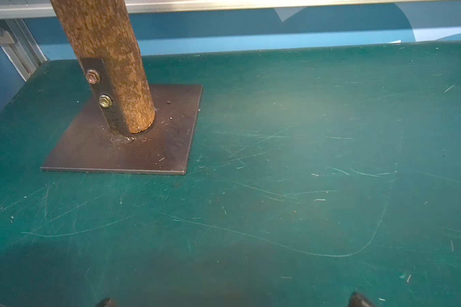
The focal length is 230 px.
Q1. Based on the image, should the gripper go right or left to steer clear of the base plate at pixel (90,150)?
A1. right

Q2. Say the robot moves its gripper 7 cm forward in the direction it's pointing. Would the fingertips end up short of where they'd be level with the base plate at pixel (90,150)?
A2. yep

